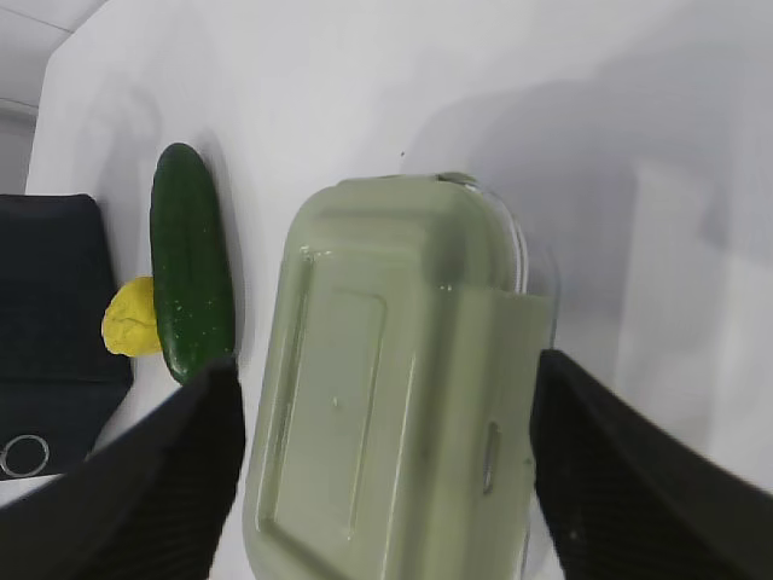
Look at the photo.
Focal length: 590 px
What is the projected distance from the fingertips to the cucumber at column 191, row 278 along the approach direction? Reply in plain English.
Roughly 0.216 metres.
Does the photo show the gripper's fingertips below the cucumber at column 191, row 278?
Yes.
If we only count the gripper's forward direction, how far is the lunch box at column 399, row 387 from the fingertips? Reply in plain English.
About 0.031 metres, forward only.
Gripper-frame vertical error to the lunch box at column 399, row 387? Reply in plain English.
You'd move 0.021 metres down.
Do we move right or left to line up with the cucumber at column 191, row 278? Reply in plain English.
Confirmed: left.
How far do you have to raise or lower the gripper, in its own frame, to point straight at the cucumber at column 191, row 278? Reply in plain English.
Go 0.076 metres down.
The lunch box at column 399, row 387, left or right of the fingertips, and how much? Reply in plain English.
Approximately 0.005 metres to the right.
